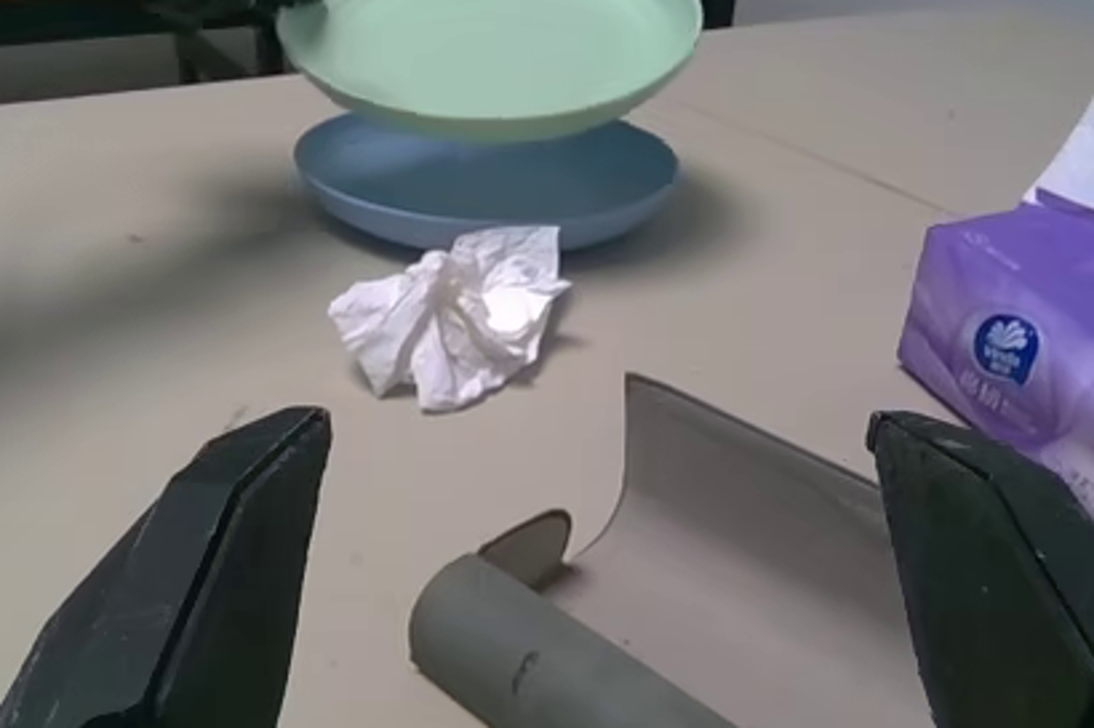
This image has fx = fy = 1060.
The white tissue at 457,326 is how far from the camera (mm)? 374 millimetres, roughly.
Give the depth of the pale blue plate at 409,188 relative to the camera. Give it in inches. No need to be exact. It's 21 inches away.
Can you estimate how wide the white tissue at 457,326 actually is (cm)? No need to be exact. Maybe 5 centimetres.
